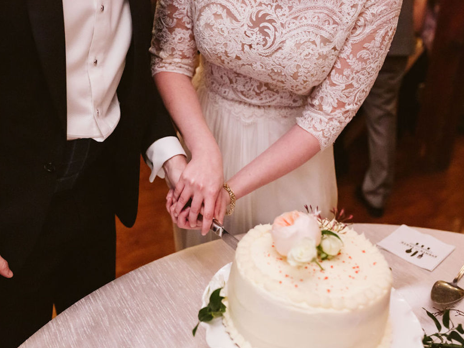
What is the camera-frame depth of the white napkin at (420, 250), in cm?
140.8
